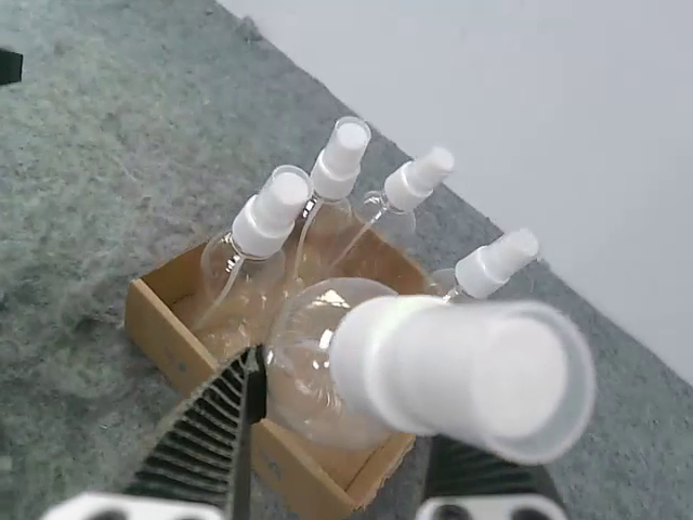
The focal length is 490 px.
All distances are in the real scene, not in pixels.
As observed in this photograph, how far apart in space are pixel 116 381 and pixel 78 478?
0.052 meters

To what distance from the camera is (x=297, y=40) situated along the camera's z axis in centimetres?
54.2

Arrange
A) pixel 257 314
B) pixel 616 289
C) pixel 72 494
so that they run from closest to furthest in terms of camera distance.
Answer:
pixel 72 494 < pixel 257 314 < pixel 616 289

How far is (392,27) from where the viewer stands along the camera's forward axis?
1.550 feet

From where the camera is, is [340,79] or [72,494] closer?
[72,494]

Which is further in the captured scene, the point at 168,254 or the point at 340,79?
the point at 340,79

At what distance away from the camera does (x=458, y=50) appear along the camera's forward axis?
0.444 meters

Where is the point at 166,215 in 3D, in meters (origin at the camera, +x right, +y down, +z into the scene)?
(-0.139, -0.033, 0.356)

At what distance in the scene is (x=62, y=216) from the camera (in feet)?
1.060

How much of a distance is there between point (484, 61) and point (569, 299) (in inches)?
9.16

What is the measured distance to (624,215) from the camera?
1.382 ft

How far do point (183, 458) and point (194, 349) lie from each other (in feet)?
0.530

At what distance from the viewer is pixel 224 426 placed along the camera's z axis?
9.7 centimetres

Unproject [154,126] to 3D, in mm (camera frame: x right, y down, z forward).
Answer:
(-169, -112, 409)

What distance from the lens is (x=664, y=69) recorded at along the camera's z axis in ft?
1.190

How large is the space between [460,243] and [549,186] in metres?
0.094

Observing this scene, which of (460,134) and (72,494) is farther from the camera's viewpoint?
(460,134)

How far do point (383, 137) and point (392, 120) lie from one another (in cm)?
2.0

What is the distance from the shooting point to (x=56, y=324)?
277 mm

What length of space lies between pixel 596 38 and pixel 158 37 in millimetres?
406

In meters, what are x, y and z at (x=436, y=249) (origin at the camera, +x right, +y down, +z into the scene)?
(0.072, -0.010, 0.440)

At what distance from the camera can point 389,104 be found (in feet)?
1.665

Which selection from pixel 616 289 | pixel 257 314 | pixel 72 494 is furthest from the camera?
pixel 616 289
